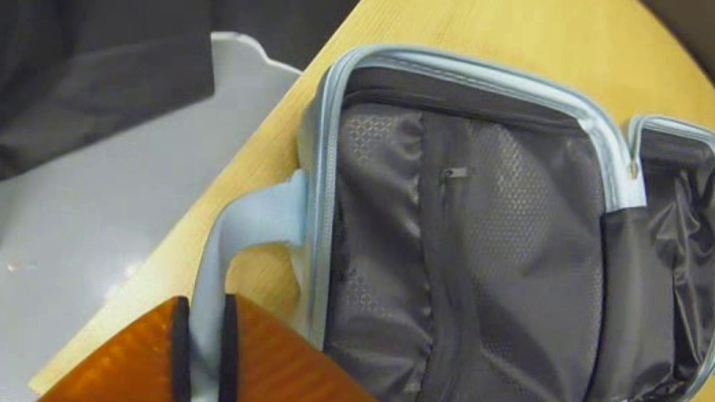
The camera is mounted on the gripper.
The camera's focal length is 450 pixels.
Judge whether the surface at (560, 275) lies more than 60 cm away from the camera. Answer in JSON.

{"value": false}

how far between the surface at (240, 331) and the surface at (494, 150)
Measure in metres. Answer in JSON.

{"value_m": 0.205}

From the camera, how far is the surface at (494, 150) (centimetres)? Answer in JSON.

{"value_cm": 26.8}

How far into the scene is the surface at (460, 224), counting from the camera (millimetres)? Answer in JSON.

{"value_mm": 249}

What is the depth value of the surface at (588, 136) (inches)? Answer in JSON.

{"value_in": 11.4}

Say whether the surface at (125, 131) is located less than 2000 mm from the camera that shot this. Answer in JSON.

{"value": true}

